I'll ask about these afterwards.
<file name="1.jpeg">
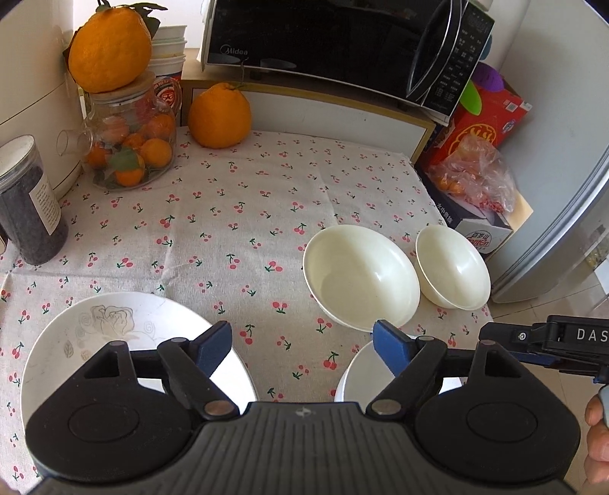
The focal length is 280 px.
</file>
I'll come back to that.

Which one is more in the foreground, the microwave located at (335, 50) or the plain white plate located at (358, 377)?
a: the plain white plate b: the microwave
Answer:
a
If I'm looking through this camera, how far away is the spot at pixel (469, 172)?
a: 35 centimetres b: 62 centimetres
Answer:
b
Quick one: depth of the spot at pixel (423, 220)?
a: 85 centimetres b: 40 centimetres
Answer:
b
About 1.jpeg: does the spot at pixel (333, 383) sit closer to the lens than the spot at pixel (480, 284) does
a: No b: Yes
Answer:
b
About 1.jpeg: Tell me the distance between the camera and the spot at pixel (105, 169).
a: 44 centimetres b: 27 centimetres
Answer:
b
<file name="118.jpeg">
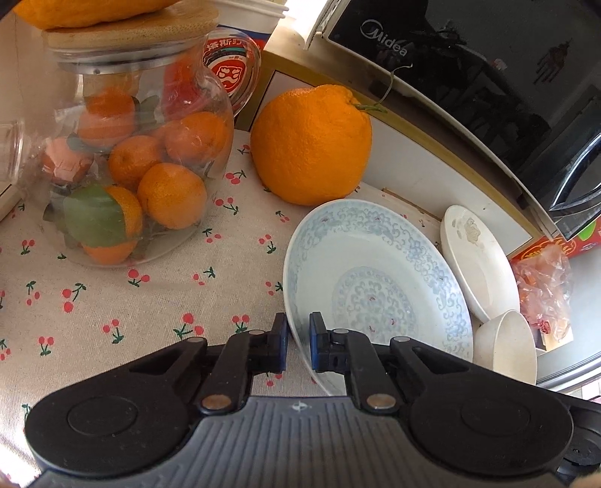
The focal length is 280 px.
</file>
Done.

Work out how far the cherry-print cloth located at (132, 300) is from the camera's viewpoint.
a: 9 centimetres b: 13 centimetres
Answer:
b
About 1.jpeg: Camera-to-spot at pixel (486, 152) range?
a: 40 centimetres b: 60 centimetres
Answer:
b
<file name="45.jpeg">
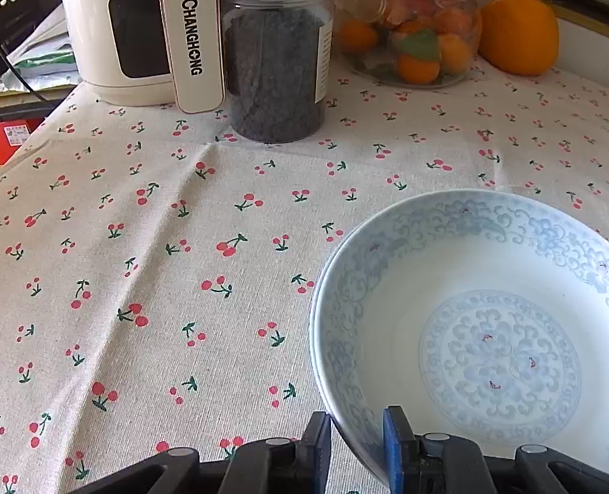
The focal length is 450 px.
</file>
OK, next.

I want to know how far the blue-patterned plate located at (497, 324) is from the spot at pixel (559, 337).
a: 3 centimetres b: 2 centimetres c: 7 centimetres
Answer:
a
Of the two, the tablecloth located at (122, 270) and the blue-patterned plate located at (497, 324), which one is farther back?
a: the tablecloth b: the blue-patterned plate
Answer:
a
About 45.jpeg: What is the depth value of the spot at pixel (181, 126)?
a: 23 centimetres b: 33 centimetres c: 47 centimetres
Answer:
b
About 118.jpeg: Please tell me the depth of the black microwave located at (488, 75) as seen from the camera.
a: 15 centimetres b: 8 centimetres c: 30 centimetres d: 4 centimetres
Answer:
a
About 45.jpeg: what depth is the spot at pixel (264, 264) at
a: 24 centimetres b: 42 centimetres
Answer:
a
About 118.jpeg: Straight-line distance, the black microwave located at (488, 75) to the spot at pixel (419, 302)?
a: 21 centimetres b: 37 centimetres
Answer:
a
